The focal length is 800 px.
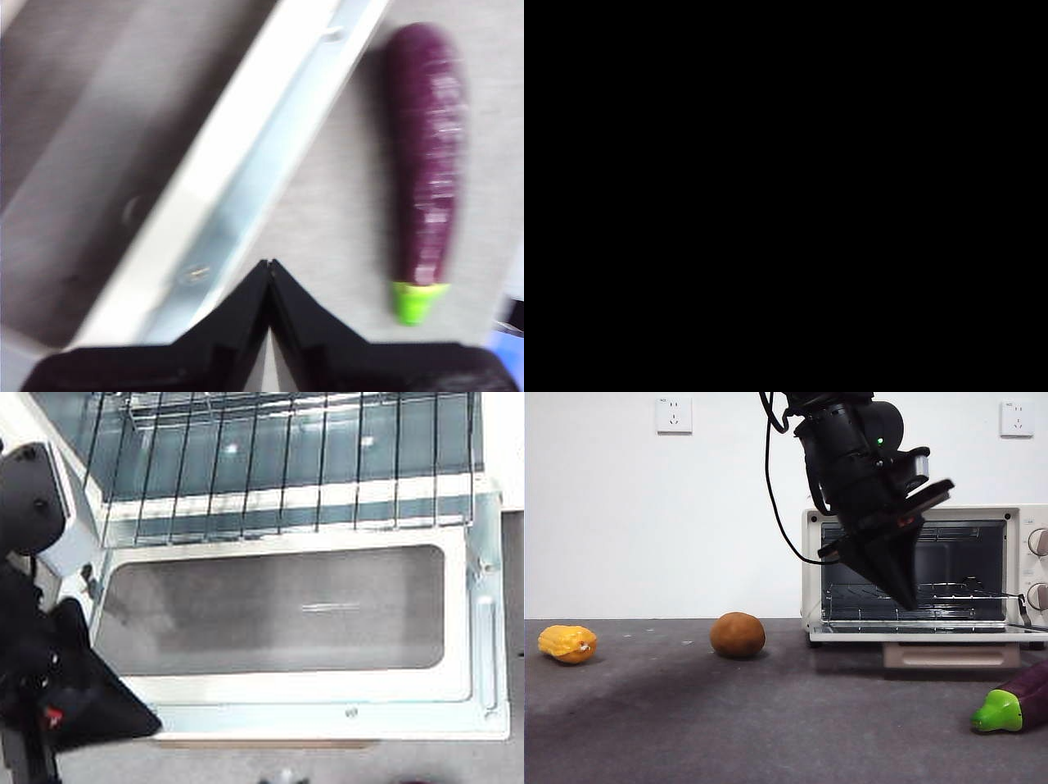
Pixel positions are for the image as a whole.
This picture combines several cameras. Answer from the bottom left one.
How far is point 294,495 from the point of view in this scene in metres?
0.52

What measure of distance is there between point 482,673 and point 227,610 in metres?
0.19

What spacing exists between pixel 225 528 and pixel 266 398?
0.349ft

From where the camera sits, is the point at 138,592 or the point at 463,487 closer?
the point at 463,487

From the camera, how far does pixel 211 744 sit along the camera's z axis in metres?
0.49

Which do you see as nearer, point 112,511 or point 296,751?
point 296,751

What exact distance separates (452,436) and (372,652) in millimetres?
152

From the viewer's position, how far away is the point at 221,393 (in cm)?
58.7

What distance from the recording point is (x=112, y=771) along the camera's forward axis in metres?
0.51

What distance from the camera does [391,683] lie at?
450mm

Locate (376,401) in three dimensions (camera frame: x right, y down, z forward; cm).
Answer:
(7.9, -12.8, 55.8)

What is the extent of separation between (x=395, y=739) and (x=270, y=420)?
9.81 inches

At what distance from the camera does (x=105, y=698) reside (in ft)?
1.27

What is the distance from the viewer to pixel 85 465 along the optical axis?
0.51 meters

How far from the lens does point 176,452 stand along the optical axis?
565 millimetres

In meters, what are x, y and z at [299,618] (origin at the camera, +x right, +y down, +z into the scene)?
(0.026, 0.021, 0.535)

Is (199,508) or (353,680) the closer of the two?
(353,680)
